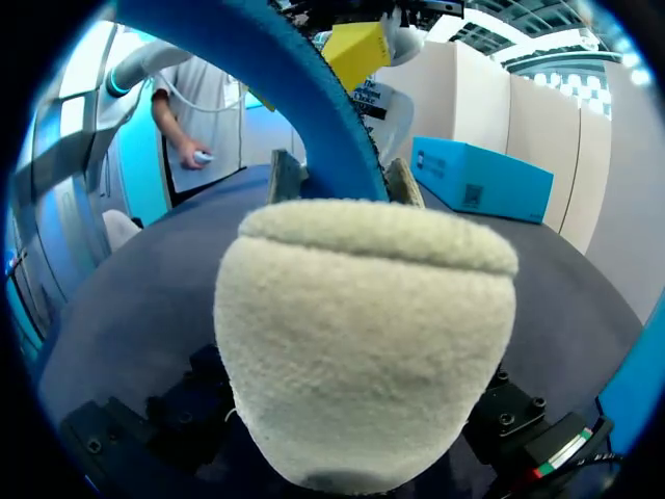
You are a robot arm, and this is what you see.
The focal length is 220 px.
Operator: Camera-to-surface at (471, 189) range? Tell me briefly.
Robot: The depth of the surface at (471, 189) is 0.373 m.
Operator: What distance is the padded heel collar at (364, 333) from the camera at? Answer in a sentence.
Robot: The padded heel collar at (364, 333) sits 0.037 m from the camera.
Operator: How far is the surface at (266, 120) from me, looking through this camera? Answer in a sentence.
Robot: From where the picture was taken, the surface at (266, 120) is about 1.578 m away.
Operator: Say which is more distant from the camera: the surface at (162, 260) or the surface at (192, 189). Answer in a sentence.
Robot: Ranking the surface at (162, 260) and the surface at (192, 189) by depth, the farther comes out as the surface at (192, 189).
